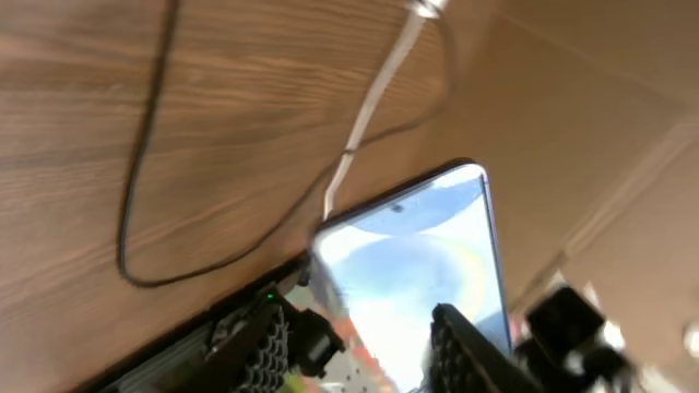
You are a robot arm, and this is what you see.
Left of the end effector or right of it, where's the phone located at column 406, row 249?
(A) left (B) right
B

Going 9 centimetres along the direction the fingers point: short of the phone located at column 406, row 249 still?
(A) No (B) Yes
A

